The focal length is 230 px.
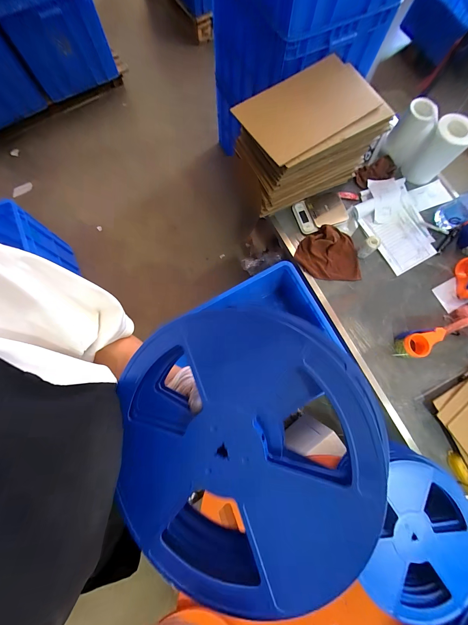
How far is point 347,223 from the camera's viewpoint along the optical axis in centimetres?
93.5

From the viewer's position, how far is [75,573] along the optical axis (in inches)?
7.98

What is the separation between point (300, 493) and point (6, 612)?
24.1 cm

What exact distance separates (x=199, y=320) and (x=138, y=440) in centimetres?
17.9

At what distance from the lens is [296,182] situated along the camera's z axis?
2.606 feet

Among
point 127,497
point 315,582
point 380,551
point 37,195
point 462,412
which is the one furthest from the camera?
point 37,195

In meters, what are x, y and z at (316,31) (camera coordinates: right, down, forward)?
(0.254, -0.867, 0.720)

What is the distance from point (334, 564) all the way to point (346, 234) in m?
0.97

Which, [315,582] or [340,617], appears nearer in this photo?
[315,582]

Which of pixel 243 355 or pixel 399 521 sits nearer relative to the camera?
pixel 243 355

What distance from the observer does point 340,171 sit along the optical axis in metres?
0.90

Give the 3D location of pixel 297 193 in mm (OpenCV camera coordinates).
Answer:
(234, -441, 862)

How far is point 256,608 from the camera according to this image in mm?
243

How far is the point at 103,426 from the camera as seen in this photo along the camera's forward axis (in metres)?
0.26

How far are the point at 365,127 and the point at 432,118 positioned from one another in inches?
14.89

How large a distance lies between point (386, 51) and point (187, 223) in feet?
6.58

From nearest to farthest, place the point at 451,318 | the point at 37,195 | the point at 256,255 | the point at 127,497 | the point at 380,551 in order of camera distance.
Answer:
the point at 127,497
the point at 380,551
the point at 451,318
the point at 256,255
the point at 37,195

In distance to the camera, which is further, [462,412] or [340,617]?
[462,412]

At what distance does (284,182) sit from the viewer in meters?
0.77

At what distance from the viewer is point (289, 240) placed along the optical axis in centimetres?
100.7

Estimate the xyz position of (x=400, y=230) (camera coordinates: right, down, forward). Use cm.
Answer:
(67.0, -33.2, 93.8)

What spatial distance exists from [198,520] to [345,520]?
0.19 metres

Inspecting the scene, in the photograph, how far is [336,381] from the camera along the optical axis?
247mm
